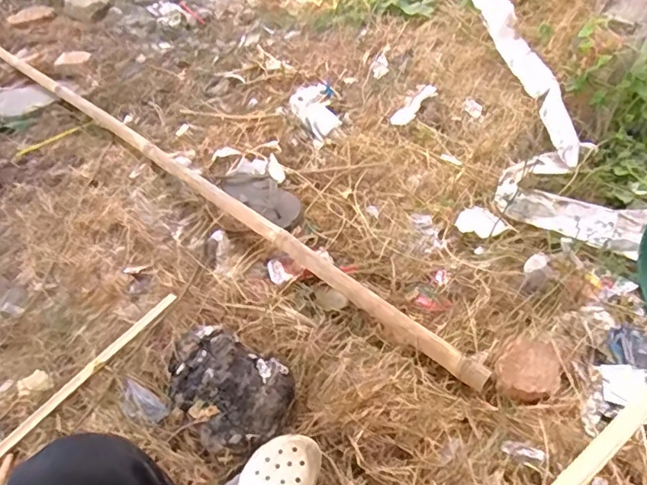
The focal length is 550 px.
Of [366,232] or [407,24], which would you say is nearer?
[366,232]

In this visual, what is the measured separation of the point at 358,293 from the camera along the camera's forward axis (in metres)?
1.012

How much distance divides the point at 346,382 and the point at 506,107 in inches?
33.90

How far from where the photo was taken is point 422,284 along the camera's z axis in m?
1.073

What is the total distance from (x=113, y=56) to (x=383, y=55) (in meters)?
0.945

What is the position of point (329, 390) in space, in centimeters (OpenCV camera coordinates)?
(1.0, 24.6, 90.7)

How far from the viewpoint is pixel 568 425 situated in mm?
824

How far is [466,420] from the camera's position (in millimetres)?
851

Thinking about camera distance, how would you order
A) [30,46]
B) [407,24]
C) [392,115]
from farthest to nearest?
1. [30,46]
2. [407,24]
3. [392,115]

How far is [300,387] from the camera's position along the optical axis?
3.008 feet

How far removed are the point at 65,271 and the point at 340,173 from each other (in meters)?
0.650

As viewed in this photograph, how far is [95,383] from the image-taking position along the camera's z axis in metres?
0.960

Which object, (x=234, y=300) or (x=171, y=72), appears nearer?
(x=234, y=300)

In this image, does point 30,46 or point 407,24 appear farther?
point 30,46

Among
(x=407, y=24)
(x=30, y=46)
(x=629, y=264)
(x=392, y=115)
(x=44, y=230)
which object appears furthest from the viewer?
(x=30, y=46)

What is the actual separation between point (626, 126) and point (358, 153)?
0.637 meters

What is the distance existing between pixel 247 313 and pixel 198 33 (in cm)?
146.7

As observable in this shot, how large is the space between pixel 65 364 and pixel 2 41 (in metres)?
1.715

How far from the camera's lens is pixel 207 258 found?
1177 millimetres

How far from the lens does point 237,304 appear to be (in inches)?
42.33

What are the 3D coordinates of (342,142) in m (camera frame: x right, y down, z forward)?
(0.047, -0.252, 1.384)

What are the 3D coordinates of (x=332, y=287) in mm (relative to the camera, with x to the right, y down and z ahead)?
(17, 85, 1036)

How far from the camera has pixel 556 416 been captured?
831 millimetres
